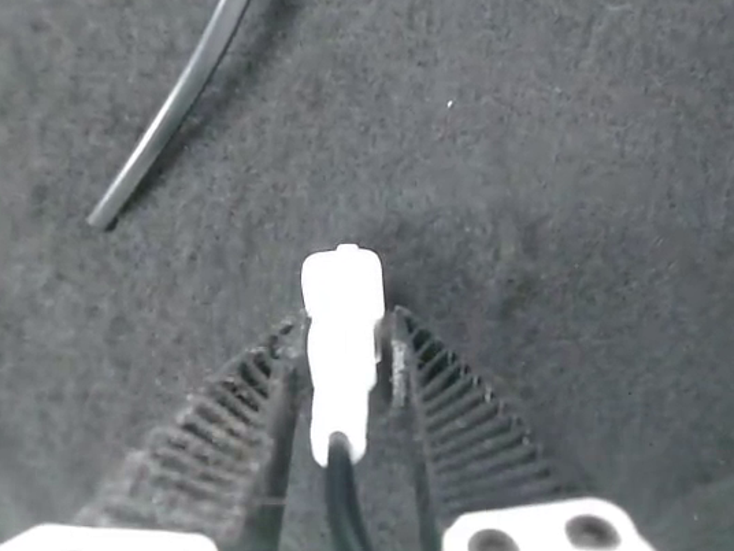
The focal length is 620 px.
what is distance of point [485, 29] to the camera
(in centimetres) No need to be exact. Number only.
12
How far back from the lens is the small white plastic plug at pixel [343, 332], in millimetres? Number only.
119
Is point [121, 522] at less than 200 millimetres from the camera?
yes
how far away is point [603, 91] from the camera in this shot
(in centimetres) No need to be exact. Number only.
12
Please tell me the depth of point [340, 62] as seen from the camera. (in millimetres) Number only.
122
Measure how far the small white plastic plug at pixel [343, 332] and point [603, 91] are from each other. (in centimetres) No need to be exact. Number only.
7
